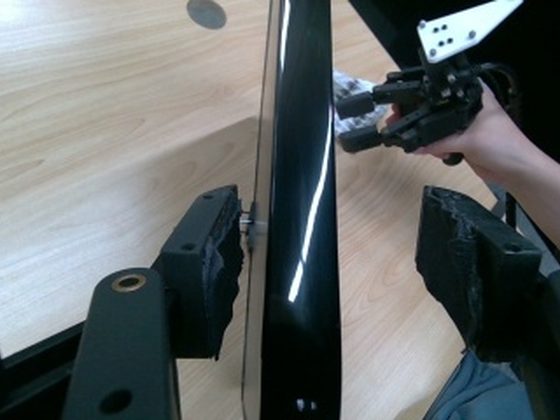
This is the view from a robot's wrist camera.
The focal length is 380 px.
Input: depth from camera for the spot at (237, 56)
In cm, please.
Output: The camera is 46.1 centimetres from the spot at (237, 56).
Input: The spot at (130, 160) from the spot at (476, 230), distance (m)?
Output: Approximately 0.342 metres.
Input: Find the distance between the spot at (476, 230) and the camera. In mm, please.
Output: About 77 millimetres.
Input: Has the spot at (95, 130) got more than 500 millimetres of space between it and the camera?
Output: no
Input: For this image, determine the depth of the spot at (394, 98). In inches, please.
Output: Approximately 15.4 inches.
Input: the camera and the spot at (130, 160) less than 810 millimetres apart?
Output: yes
